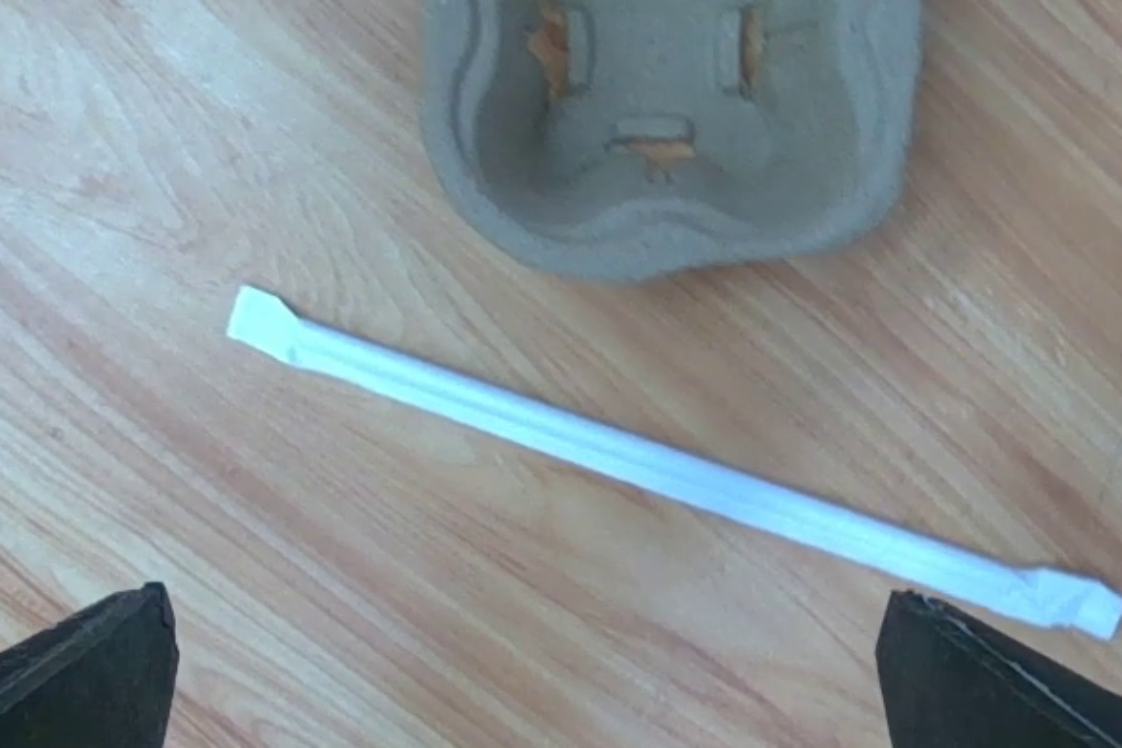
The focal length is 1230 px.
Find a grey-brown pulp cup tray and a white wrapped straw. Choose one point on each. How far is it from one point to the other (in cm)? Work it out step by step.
Grey-brown pulp cup tray: pixel (672, 27), depth ≈ 29.4 cm
White wrapped straw: pixel (672, 460), depth ≈ 31.2 cm
Gap in the image plane ≈ 10.4 cm
Depth gap = 31.2 - 29.4 = 1.8 cm
Total distance = sqrt(gap in the image plane^2 + depth gap^2) = sqrt(10.4^2 + 1.8^2) = 10.6 cm
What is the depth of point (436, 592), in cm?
32.3
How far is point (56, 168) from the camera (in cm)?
30.5
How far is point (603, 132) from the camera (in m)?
0.299
